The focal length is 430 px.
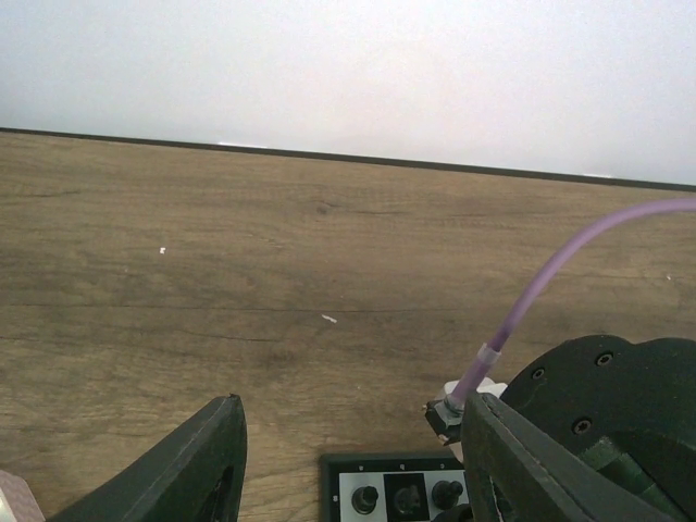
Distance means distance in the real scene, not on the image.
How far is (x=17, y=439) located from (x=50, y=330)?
9.0cm

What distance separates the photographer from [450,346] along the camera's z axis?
41.1 centimetres

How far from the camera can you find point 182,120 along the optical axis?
0.530 m

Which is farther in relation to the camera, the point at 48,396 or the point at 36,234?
the point at 36,234

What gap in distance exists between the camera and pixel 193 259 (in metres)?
0.427

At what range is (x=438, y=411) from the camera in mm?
238

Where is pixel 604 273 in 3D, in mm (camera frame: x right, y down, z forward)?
(302, 11, 506)

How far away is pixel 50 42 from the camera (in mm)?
447

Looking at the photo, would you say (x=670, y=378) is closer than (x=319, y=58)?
Yes

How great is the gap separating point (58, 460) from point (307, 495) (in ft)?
0.592

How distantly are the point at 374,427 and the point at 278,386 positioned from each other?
0.286 feet

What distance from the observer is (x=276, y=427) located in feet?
1.116

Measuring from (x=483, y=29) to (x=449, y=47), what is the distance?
3.9 cm

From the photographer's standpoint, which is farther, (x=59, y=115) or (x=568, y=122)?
(x=568, y=122)

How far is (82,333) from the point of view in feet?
1.187

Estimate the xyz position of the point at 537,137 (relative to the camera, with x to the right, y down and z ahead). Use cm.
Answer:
(25.9, -17.7, 59.1)

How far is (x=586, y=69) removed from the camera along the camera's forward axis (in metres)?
0.515

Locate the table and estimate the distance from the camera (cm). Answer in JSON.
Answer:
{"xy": [218, 272], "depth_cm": 42.2}
